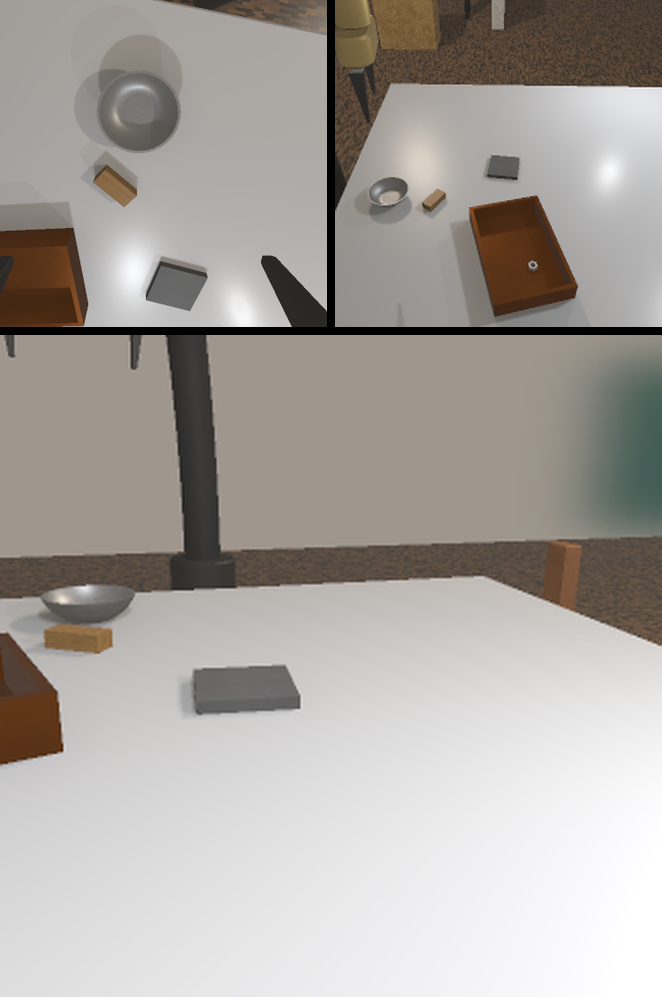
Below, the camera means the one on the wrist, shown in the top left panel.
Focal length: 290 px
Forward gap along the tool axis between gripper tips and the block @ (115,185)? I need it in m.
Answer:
Approx. 0.23 m
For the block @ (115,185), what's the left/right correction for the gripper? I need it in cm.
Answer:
2 cm to the left
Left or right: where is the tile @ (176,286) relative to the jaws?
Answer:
Right
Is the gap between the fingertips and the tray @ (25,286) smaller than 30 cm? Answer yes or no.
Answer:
No
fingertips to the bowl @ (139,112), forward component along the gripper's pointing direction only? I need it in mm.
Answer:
Approx. 243 mm
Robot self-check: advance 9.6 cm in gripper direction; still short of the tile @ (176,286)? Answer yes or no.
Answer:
Yes
